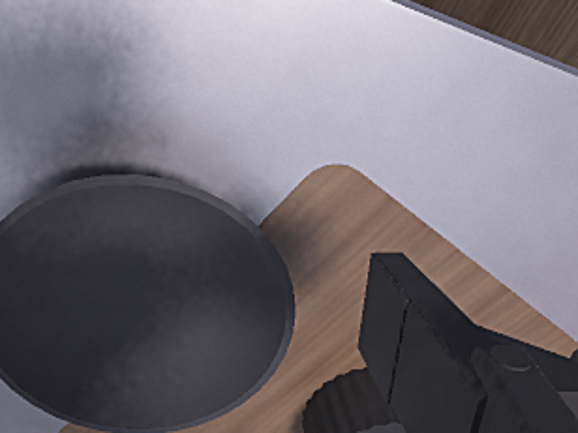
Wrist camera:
### Estimate depth: the bowl at [132, 304].
187mm

### Estimate depth: the point at [365, 38].
161mm

### Estimate depth: the point at [0, 418].
209mm

### Estimate depth: the point at [186, 409].
196mm

### Estimate depth: the point at [417, 237].
200mm

### How far does the bowl at [132, 304] sit from the point at [0, 418]?
90mm

### How far do you reckon the point at [186, 409] is from the point at [365, 38]?
144mm

